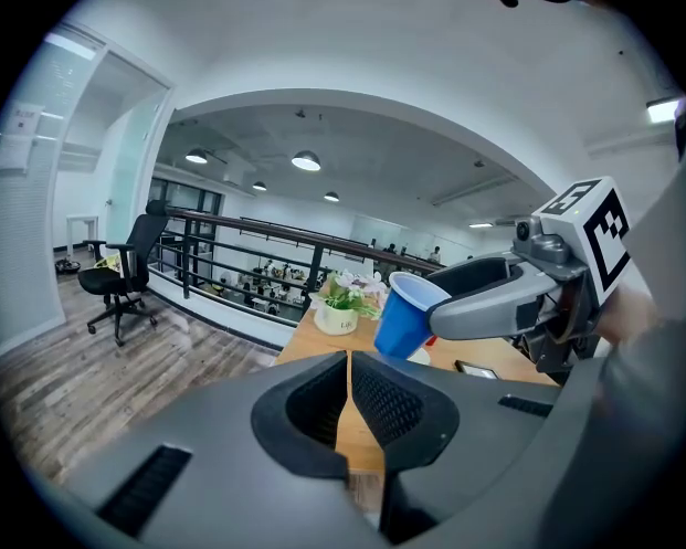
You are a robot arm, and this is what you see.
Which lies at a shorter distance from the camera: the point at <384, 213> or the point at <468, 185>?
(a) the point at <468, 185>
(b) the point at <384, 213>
a
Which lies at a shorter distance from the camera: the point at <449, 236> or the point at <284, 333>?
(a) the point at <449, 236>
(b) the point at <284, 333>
b
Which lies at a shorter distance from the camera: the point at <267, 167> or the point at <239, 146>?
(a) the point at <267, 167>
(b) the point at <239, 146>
b
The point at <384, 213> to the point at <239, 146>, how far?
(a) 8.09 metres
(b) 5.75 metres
b
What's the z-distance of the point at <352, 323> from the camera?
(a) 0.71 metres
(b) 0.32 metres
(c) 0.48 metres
c
